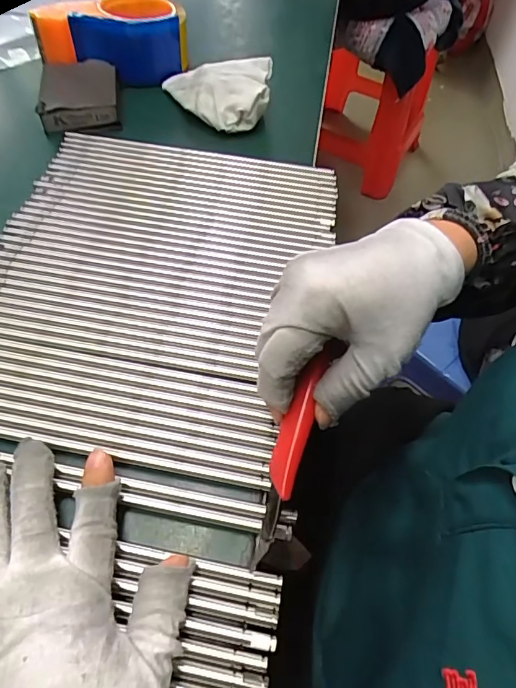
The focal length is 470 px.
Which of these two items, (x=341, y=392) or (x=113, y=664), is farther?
(x=341, y=392)

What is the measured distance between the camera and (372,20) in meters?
1.14

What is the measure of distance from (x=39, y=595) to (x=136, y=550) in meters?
0.05

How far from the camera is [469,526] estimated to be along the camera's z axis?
0.620 ft

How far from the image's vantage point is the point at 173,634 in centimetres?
20.6

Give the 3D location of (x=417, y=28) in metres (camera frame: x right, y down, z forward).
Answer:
(0.397, -0.784, 1.169)

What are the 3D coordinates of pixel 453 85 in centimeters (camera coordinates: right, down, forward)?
(78.0, -103.5, 188.7)

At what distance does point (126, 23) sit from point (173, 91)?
6.7 centimetres

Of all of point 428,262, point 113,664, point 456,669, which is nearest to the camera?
point 456,669

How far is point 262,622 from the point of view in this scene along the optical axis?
0.23m

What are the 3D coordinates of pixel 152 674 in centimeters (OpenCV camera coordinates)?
(-4.2, 13.2, 19.0)

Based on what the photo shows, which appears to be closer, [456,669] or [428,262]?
[456,669]

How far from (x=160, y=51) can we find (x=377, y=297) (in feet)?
1.27

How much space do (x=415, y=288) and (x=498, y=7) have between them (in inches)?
86.14

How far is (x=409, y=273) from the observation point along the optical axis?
0.754 ft

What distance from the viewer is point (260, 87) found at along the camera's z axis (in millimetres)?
424

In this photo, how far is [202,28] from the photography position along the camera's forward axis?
0.76 meters

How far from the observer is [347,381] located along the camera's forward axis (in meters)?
0.24

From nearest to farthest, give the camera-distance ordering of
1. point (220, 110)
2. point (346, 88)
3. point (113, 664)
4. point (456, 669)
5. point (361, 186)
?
point (456, 669) → point (113, 664) → point (220, 110) → point (361, 186) → point (346, 88)

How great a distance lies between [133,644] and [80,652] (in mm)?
21

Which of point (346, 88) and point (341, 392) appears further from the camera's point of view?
point (346, 88)

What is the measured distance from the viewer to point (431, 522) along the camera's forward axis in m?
0.23

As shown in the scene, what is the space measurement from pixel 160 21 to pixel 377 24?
0.94 meters
